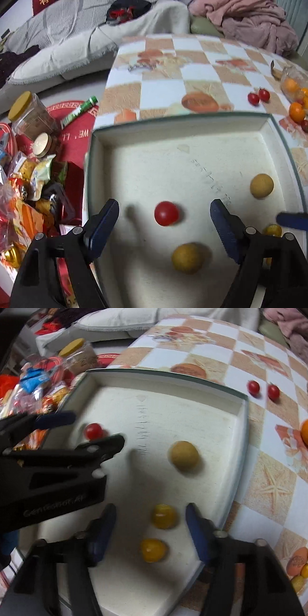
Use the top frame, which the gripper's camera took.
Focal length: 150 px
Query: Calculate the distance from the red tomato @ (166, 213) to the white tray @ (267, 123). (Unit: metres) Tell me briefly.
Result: Close to 0.162 m.
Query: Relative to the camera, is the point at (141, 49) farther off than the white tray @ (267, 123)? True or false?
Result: True.
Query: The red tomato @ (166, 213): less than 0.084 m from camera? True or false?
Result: False.
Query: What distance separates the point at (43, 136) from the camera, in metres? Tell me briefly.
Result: Depth: 0.344 m.
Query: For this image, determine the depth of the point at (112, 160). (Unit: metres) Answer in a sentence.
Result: The depth is 0.155 m.
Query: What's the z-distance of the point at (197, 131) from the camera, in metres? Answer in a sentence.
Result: The depth is 0.154 m.
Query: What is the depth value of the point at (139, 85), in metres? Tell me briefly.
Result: Close to 0.211 m.
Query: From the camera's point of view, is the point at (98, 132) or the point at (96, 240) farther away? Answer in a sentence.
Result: The point at (98, 132) sits farther back.
